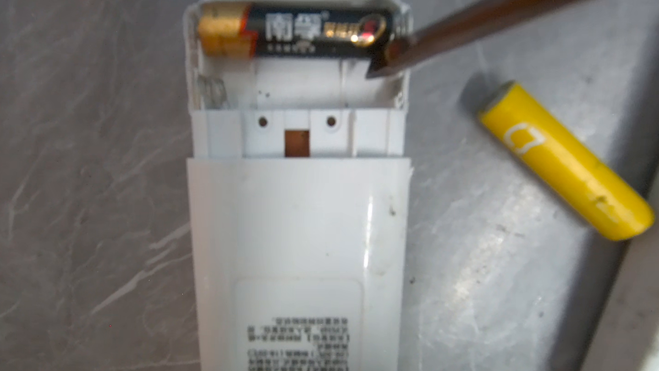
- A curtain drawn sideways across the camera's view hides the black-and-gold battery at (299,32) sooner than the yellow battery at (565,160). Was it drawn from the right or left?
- left
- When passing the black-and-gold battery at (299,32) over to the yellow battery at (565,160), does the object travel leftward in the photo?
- no
